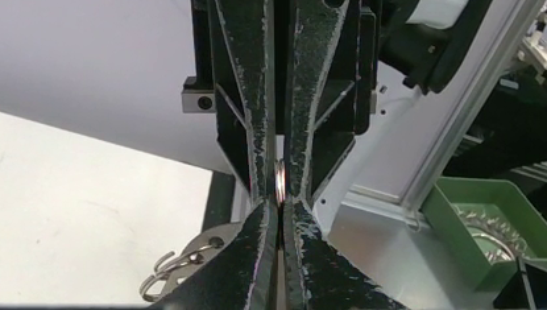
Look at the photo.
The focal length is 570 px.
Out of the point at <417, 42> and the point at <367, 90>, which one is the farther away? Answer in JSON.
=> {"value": "point at <417, 42>"}
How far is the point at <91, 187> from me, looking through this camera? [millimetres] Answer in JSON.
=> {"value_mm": 768}
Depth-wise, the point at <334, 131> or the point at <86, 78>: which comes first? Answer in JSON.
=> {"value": "point at <334, 131>"}
